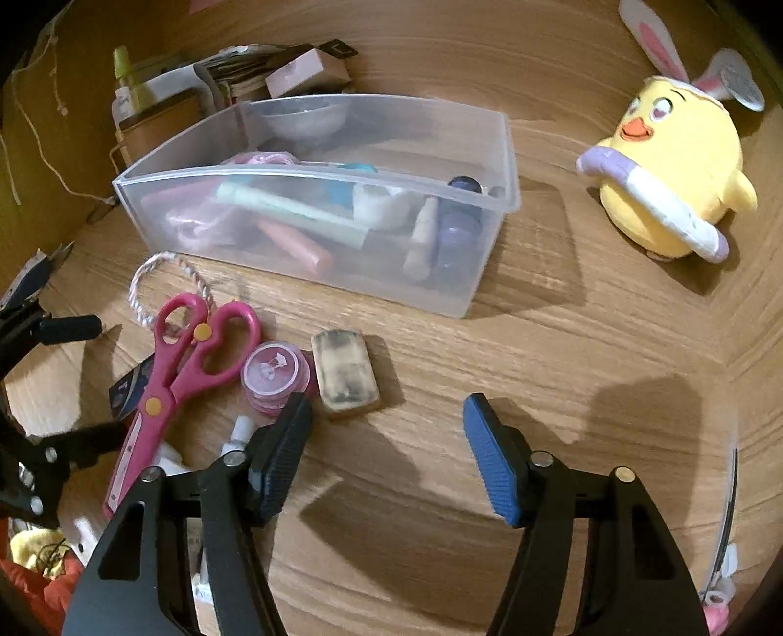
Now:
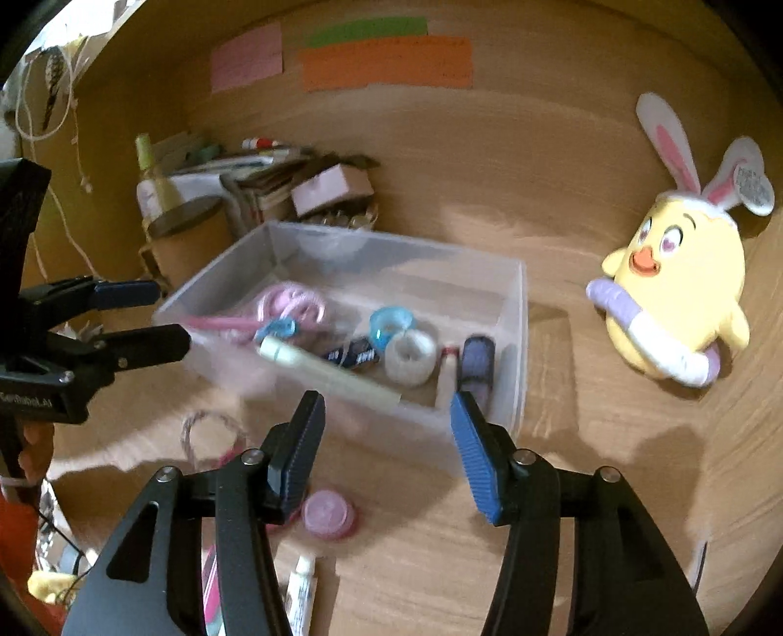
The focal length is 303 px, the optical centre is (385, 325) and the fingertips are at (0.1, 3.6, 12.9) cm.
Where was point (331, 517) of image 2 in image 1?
[280, 377]
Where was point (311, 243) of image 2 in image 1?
[284, 122]
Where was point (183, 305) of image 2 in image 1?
[146, 173]
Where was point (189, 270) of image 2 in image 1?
[154, 145]
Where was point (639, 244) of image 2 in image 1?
[629, 118]
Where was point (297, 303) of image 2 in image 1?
[264, 160]
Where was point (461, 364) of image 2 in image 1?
[443, 201]
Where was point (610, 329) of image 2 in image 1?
[605, 200]
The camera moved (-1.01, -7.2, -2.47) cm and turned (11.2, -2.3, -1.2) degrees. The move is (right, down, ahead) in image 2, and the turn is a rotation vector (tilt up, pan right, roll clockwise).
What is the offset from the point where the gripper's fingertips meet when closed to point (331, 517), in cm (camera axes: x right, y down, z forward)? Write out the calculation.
Match in image 1: (280, 377)
Lens distortion: too large to triangulate
Estimated depth ≈ 14.8 cm
Right of the camera ≈ -3.1 cm
Down from the camera ≈ 11.1 cm
Offset = (right, down, depth) - fingertips = (-3.1, 11.1, 14.8) - (0.1, 3.6, 12.9) = (-3.2, 7.5, 1.9) cm
If I closed now, would that point be between the fingertips? no
